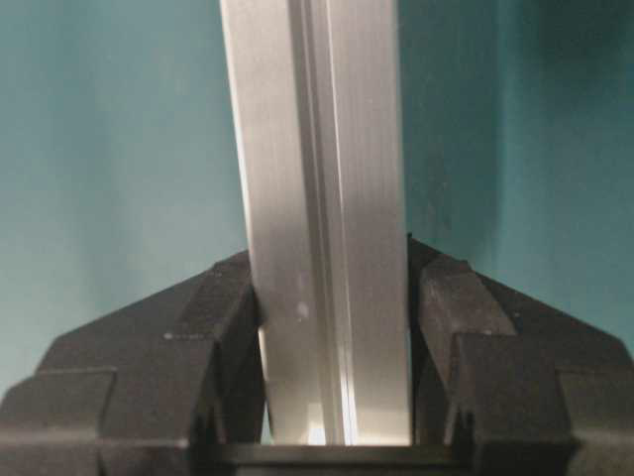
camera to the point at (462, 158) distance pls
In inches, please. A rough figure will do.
~9 in
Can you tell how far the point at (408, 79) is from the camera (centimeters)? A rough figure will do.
~21 cm
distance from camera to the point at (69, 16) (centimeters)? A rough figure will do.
~20 cm
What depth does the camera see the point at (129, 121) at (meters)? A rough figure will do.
~0.22 m
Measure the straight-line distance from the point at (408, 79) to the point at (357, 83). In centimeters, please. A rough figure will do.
~10 cm
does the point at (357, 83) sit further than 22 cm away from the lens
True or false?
false
